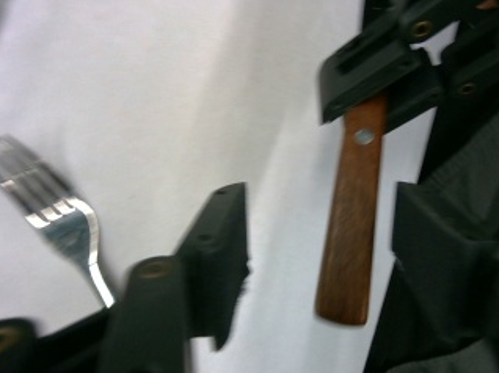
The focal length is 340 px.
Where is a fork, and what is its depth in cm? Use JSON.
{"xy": [46, 204], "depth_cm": 16.4}
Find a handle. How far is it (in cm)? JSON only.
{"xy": [350, 232], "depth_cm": 11.8}
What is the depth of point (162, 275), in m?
0.068
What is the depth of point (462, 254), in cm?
7.2
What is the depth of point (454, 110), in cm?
23.9
